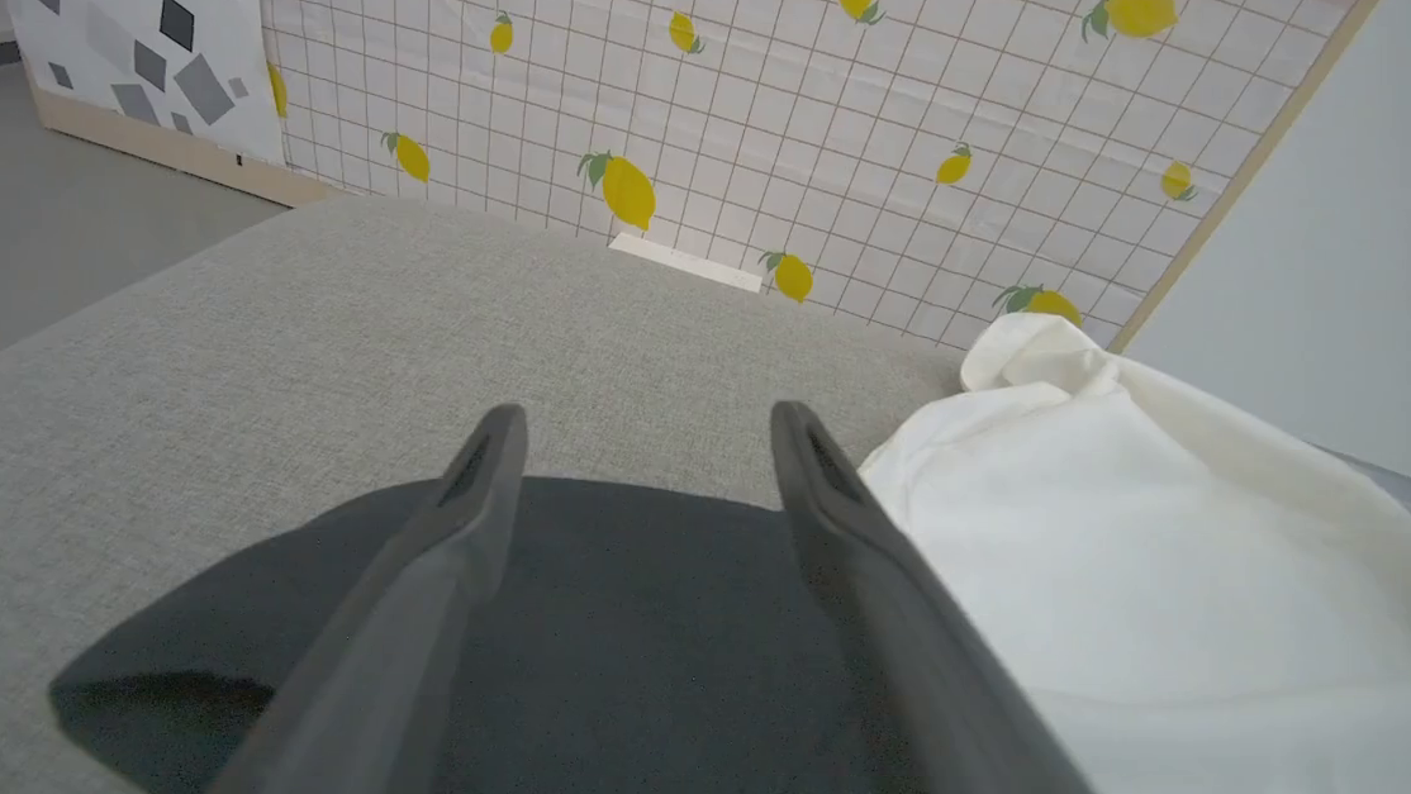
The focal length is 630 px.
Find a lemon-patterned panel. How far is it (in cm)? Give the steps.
Location: (702, 98)
Opposite edges: (285, 145), (1258, 145)
Size in the image = 1258 - 285 = 973 px
Physical size ≈ 121.0 cm
Depth = focal length × physical size / size in the image = 630 × 121.0 / 973 = 78.3 cm
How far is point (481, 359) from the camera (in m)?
0.268
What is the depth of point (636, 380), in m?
0.272
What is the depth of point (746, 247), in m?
0.829
